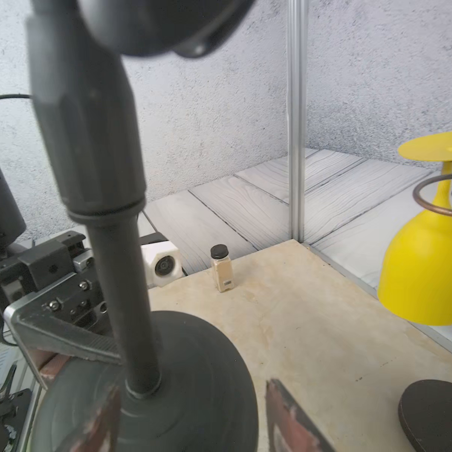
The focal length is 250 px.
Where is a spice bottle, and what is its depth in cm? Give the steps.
Position in the image: (222, 267)
Endpoints: (217, 245), (226, 290)
Span in the image = √((226 − 217)² + (290 − 245)²) = 46 px
Actual span ≈ 11.1 cm
Depth = focal length × actual span ÷ span in the image = 250 × 11.1 ÷ 46 = 60.3 cm
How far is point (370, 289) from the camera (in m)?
0.56
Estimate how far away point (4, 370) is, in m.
0.55
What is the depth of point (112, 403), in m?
0.08
